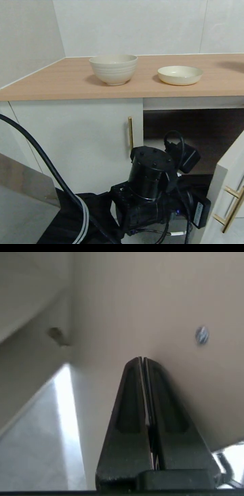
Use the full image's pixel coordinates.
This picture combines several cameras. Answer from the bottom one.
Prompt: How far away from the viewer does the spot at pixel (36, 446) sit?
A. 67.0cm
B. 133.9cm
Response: A

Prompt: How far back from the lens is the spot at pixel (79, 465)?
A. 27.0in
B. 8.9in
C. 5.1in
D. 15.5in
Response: A

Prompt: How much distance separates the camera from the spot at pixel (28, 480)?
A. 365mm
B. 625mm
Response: B

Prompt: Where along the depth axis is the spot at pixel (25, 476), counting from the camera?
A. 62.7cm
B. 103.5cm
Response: A

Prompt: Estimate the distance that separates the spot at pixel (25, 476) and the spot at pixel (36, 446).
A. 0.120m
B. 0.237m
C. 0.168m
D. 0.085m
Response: D

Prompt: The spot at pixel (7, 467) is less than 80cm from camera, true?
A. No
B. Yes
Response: B

